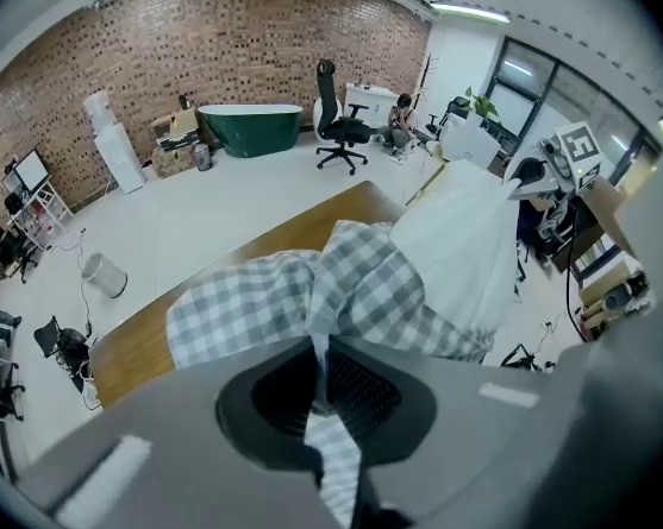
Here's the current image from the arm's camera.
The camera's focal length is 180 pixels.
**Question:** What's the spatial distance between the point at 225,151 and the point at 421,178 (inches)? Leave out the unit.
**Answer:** 109.6

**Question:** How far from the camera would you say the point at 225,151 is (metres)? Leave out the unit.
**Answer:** 1.991

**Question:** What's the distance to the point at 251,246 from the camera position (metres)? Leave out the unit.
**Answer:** 0.444

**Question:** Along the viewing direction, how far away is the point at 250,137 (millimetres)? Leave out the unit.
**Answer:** 1723

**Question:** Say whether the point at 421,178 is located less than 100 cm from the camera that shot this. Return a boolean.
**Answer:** False

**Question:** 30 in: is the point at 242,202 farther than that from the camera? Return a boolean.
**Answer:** True

